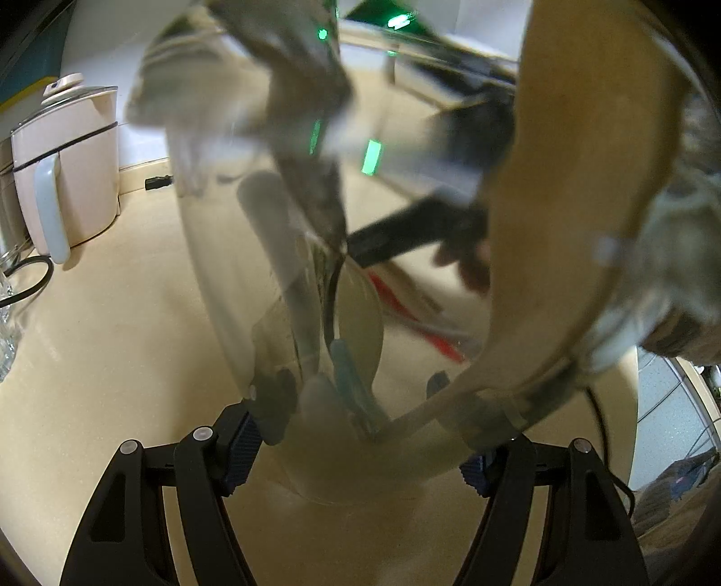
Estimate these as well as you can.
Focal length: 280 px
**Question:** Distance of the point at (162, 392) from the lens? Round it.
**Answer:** roughly 14 cm

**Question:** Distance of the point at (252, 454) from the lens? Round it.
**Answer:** roughly 8 cm

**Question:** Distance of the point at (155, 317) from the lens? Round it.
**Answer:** roughly 18 cm

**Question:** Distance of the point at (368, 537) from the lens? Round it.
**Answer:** roughly 10 cm

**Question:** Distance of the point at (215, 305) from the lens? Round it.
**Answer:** roughly 20 cm

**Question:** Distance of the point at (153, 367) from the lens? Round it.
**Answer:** roughly 15 cm

